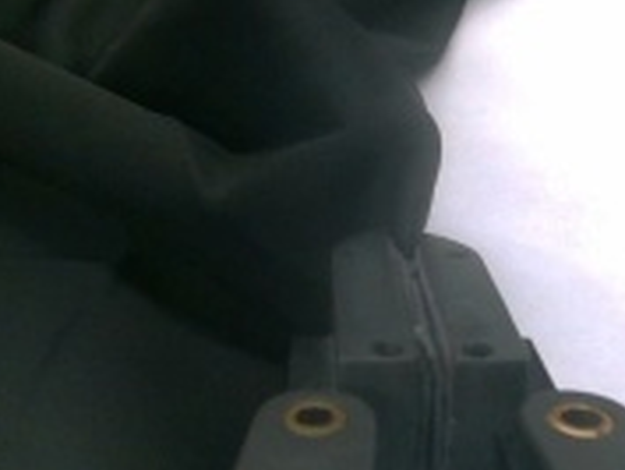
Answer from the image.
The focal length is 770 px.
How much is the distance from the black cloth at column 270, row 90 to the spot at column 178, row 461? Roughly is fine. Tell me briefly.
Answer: Somewhere around 80 mm.
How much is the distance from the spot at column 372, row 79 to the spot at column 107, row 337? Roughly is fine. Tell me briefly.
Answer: Somewhere around 75 mm.
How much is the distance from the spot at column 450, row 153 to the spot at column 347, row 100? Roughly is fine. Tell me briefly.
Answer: Somewhere around 26 mm.
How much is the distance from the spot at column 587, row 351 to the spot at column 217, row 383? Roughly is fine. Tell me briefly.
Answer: Somewhere around 62 mm.
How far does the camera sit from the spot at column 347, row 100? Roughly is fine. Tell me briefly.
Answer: Somewhere near 159 mm.
